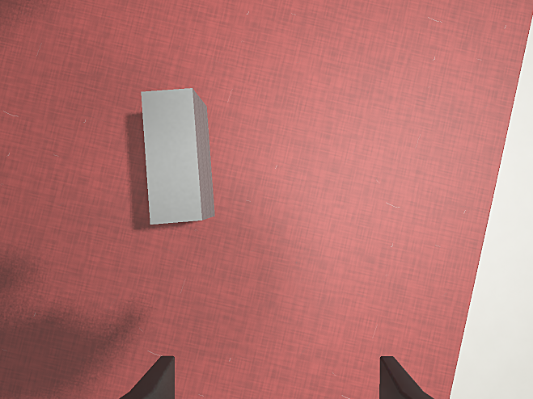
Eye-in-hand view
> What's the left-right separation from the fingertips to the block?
left by 3.4 inches
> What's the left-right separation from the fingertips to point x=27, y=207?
left by 10.2 inches
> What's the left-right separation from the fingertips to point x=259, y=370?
left by 0.8 inches
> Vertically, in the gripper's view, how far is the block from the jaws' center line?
up by 3.1 inches
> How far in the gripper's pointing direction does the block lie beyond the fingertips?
8.7 inches
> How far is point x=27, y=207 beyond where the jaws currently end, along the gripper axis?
11.2 inches
